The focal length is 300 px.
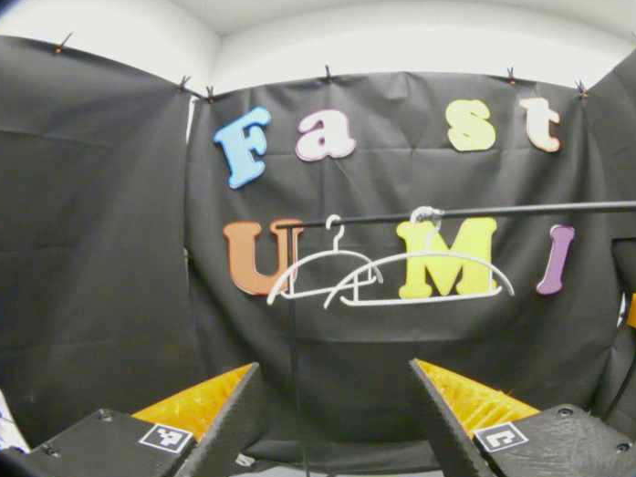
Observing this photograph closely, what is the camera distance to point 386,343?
2.777ft

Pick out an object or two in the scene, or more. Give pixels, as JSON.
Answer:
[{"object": "dark clothes rail", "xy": [485, 210]}]

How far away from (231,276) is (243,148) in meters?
0.532

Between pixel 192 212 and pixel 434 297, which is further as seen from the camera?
pixel 192 212

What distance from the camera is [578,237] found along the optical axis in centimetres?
70.1

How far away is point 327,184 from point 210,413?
2.937 feet

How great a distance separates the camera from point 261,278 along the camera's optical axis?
3.194ft

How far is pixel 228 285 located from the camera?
0.998m

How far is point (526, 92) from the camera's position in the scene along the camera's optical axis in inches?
30.26

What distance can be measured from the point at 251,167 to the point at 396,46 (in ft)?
3.956

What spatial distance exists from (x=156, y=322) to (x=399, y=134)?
1083 mm

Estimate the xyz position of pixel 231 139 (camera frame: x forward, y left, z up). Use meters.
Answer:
(1.020, 0.335, 0.424)

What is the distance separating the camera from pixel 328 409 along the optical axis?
2.882 ft

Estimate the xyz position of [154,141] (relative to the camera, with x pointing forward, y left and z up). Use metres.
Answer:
(0.880, 0.594, 0.393)

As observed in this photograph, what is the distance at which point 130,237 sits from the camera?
78.8cm

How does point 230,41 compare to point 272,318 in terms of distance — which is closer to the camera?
point 272,318

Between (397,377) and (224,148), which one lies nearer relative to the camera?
(397,377)

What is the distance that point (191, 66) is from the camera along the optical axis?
1.459 m
